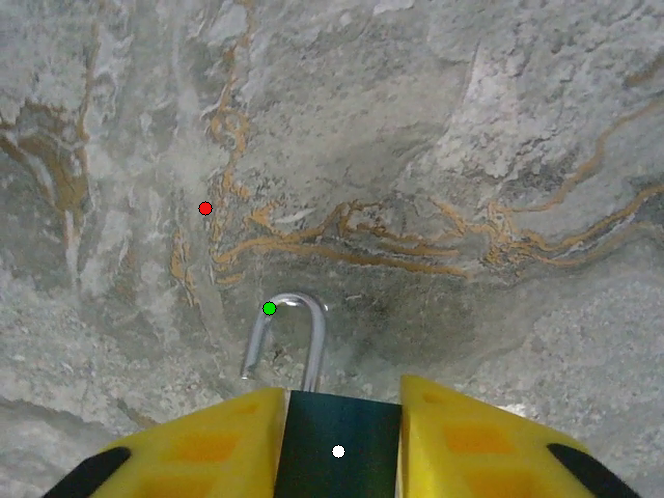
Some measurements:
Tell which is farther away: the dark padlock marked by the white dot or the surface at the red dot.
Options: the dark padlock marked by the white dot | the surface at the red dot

the surface at the red dot

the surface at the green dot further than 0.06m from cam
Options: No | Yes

Yes

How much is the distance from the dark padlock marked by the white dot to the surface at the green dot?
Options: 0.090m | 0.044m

0.044m

